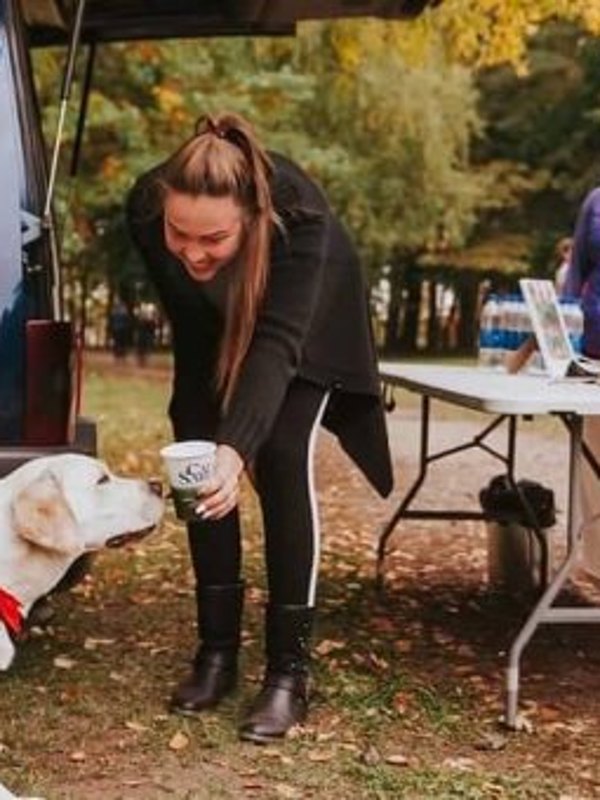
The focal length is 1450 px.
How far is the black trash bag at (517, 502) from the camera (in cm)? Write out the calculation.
Endpoints: (478, 495), (555, 507)
True span ≈ 30.9 cm
Span in the image = √((555 - 478)² + (507 - 495)²) = 78 px
Depth = focal length · true span / span in the image = 1450 · 30.9 / 78 = 574.4 cm
